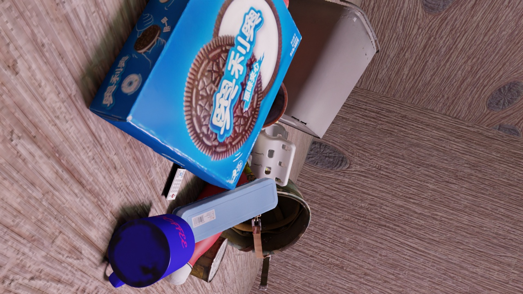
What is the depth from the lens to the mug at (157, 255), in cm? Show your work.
Edge pixels: (108, 249), (194, 249)
Real size across the view ≈ 11.1 cm
Size in pixels = 194 − 108 = 86 px
Focal length ≈ 370 px
Distance from the camera = focal length × real size ÷ size in pixels = 370 × 11.1 ÷ 86 = 47.8 cm
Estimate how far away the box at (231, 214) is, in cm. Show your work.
Edge pixels: (175, 215), (273, 179)
Real size across the view ≈ 18.5 cm
Size in pixels = √((273 − 175)² + (215 − 179)²) = 104 px
Distance from the camera = focal length × real size ÷ size in pixels = 370 × 18.5 ÷ 104 = 65.8 cm
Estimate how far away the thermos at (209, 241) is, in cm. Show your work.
Edge pixels: (244, 173), (168, 281)
Real size across the view ≈ 24.2 cm
Size in pixels = √((244 − 168)² + (281 − 173)²) = 132 px
Distance from the camera = focal length × real size ÷ size in pixels = 370 × 24.2 ÷ 132 = 67.8 cm
